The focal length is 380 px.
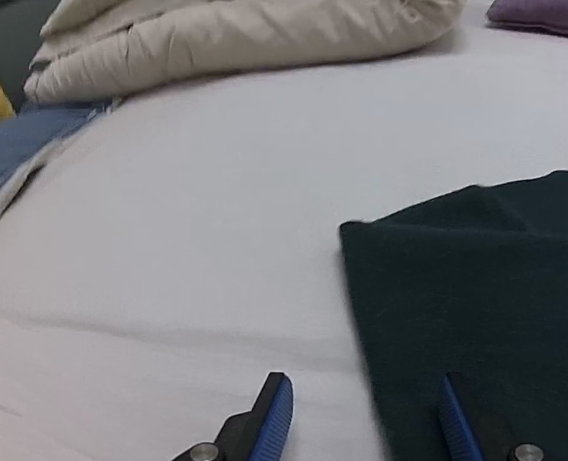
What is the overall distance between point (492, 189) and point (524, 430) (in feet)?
0.477

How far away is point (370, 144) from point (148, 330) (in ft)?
0.692

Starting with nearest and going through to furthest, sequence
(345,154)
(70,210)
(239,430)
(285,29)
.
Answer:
(239,430), (345,154), (70,210), (285,29)

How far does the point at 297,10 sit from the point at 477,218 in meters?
0.432

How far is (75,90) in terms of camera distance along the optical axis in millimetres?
673

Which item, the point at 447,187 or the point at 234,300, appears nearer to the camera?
the point at 234,300

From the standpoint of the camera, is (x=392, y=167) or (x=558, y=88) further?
(x=558, y=88)

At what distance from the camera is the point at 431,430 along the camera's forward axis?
0.113m

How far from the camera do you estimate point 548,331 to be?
11.7cm

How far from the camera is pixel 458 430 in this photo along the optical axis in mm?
80

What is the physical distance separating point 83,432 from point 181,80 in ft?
1.978

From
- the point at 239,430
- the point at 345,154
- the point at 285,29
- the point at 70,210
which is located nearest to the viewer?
the point at 239,430

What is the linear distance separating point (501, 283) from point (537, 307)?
0.019 m

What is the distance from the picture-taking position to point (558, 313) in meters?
0.121

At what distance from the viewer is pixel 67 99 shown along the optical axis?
0.695 metres

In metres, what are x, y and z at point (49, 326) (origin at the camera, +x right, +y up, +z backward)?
(-0.173, -0.060, -0.234)

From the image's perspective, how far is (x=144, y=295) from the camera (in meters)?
0.227

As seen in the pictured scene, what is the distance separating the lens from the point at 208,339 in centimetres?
18.6

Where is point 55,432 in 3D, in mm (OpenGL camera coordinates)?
(-134, -103, -164)

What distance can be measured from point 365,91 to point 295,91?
88mm

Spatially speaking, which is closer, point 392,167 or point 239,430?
point 239,430

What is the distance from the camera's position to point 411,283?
163mm

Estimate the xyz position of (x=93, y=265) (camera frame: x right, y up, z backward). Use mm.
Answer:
(-150, -22, -272)
